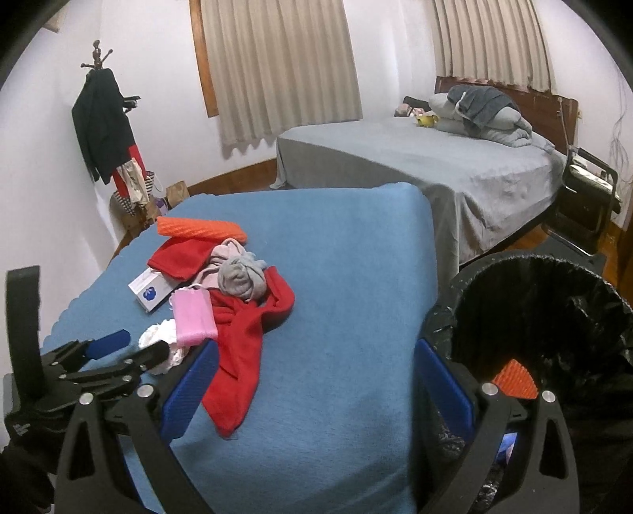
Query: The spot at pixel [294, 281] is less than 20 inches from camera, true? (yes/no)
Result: Yes.
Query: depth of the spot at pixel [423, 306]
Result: Approx. 8.4 inches.
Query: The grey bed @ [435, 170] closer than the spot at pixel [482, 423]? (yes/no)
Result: No.
